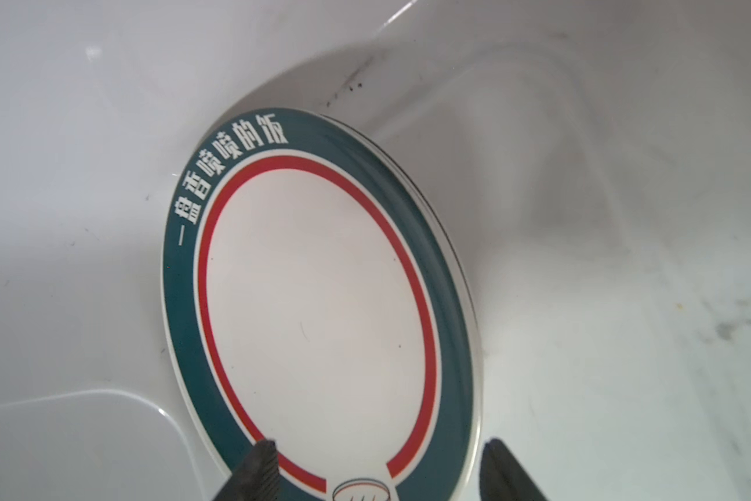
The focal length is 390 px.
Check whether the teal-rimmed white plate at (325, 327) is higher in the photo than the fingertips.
yes

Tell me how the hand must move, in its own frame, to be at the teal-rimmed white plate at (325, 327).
left by 0.8 inches, then down by 0.8 inches, then forward by 2.8 inches

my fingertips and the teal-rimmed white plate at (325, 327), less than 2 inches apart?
no

